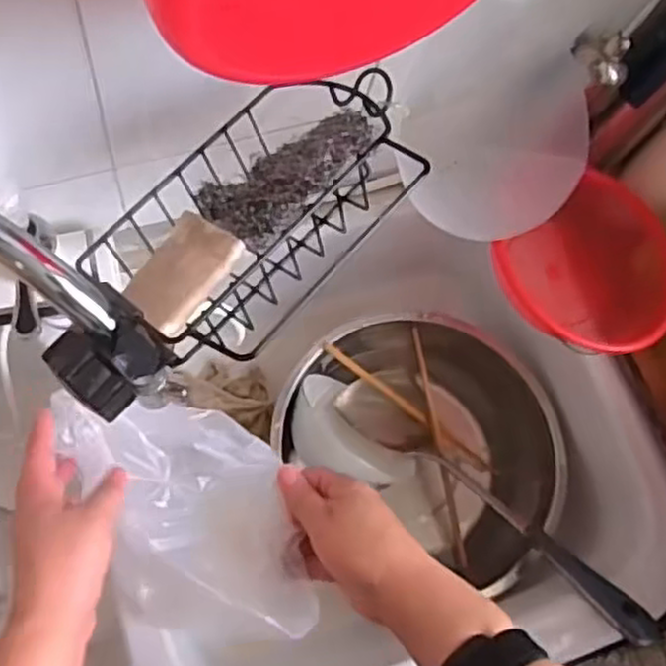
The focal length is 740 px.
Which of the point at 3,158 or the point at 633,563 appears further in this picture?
the point at 633,563

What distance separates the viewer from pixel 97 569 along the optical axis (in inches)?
17.30

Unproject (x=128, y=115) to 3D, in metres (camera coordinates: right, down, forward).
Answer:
(-0.137, -0.146, 0.479)

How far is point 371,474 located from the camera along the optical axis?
0.71 metres

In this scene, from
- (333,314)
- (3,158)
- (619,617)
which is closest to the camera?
(3,158)

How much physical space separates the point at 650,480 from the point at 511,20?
1.299ft

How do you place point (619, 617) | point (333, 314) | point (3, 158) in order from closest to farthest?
point (3, 158) → point (619, 617) → point (333, 314)

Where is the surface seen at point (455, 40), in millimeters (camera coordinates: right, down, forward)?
(89, -216, 549)

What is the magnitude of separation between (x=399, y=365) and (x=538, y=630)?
0.27m

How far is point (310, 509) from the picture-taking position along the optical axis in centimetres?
51.9

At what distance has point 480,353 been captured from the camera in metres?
0.78

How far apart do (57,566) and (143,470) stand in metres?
0.12

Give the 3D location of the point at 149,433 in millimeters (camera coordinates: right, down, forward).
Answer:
(-136, 73, 542)

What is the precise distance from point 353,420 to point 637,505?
0.26 meters

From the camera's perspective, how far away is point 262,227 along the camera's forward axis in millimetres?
450

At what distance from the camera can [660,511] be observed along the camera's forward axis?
2.190 feet

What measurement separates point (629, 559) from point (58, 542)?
0.48 meters

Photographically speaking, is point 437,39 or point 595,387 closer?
point 437,39

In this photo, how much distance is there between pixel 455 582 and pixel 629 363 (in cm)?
29.8

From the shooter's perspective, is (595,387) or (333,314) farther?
(333,314)

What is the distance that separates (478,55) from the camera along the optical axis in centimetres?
55.0

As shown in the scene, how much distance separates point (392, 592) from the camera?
48.7 cm

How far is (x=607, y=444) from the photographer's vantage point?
698mm
